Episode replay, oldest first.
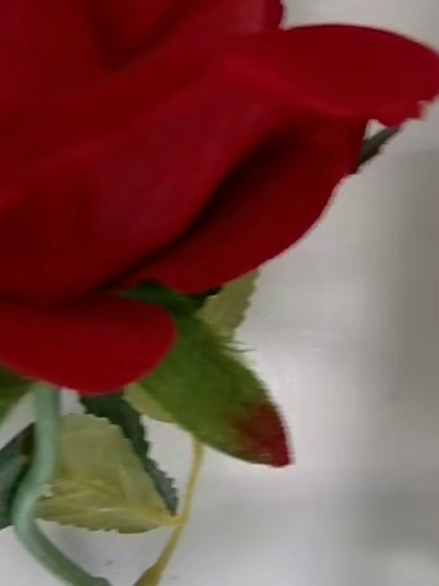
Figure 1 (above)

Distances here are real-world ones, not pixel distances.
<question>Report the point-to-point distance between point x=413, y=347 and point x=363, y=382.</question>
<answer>About 1.3 centimeters</answer>
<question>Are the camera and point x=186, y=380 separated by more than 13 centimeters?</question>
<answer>No</answer>
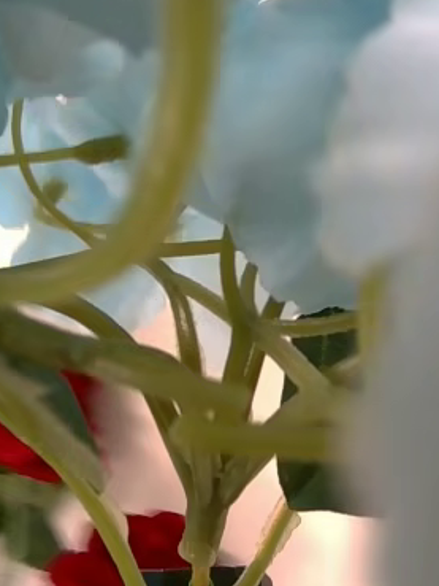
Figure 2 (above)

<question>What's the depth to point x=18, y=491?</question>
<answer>About 37.7 centimeters</answer>
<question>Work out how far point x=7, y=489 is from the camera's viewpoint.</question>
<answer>About 37.5 centimeters</answer>
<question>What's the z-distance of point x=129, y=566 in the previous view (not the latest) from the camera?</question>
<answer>About 14.8 centimeters</answer>
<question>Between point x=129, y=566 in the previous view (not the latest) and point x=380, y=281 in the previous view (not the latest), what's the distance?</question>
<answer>About 8.8 centimeters</answer>
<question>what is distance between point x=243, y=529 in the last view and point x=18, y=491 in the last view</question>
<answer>About 15.3 centimeters</answer>
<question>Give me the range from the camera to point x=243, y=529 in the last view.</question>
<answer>About 30.4 centimeters</answer>
